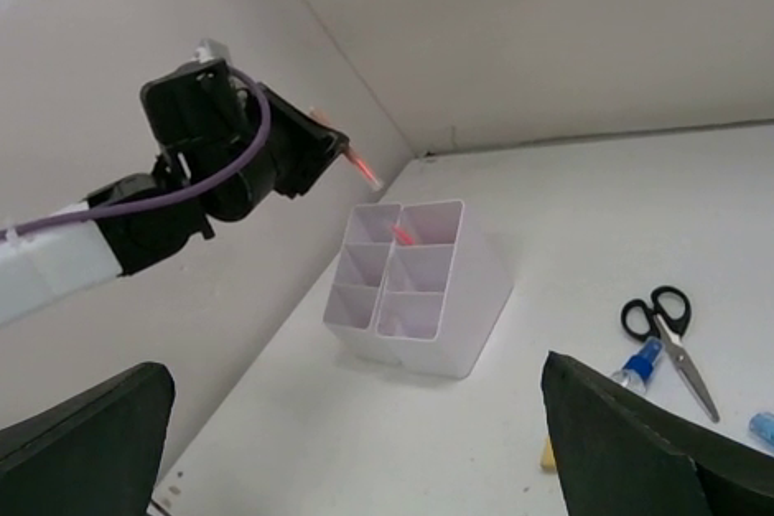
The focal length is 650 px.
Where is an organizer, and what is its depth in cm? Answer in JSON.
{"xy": [417, 307], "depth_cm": 73.5}
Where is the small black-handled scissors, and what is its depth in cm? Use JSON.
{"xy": [666, 315], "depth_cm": 61.5}
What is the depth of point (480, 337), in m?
0.726
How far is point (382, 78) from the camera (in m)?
1.095
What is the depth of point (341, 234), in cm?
112.1
